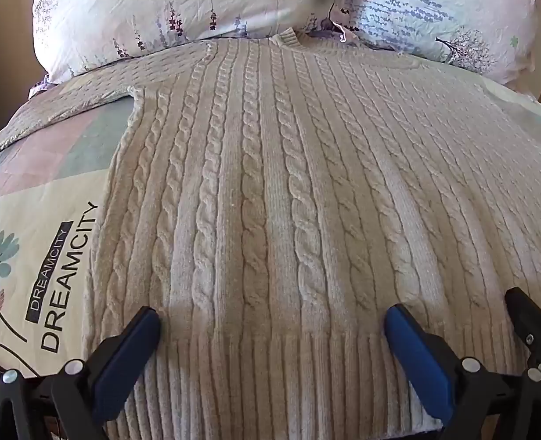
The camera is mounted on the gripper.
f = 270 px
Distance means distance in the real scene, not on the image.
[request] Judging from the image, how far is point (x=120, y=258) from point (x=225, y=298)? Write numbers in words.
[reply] Six centimetres.
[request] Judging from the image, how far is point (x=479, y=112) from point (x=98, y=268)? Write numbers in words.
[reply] Forty-one centimetres.
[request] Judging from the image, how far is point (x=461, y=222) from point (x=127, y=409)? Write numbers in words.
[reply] Twenty centimetres.
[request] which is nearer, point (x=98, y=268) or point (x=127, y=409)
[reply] Point (x=127, y=409).
